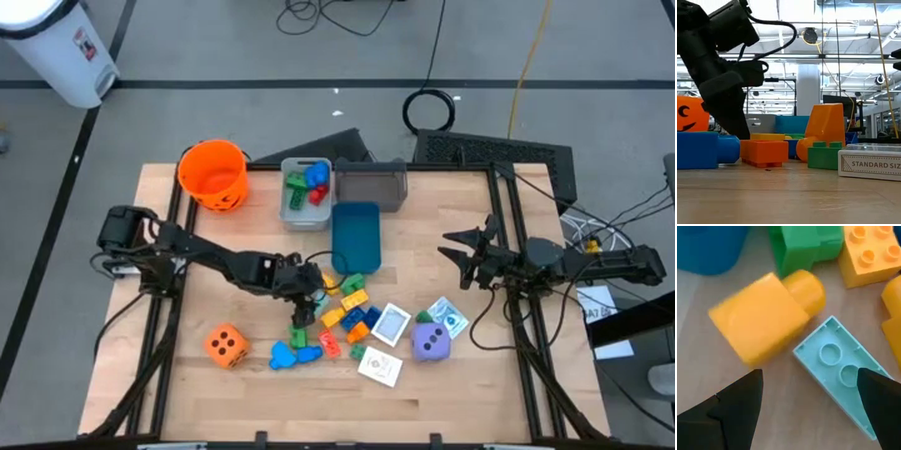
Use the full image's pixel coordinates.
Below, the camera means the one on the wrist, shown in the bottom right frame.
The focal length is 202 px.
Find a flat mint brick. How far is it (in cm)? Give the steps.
Pixel: (839, 372)
Edges: (831, 397), (874, 359)
Size in pixels = √((874 - 831)² + (397 - 359)²) = 57 px
True size ≈ 3.2 cm
Distance from the camera = focal length × true size / size in pixels = 202 × 3.2 / 57 = 11.3 cm
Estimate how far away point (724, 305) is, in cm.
9.9
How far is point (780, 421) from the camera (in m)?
0.116
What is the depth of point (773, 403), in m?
0.117
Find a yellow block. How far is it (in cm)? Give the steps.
Pixel: (766, 316)
Edges: (728, 341), (817, 280)
Size in pixels = √((817 - 728)² + (341 - 280)²) = 108 px
True size ≈ 5.6 cm
Distance from the camera = focal length × true size / size in pixels = 202 × 5.6 / 108 = 10.5 cm
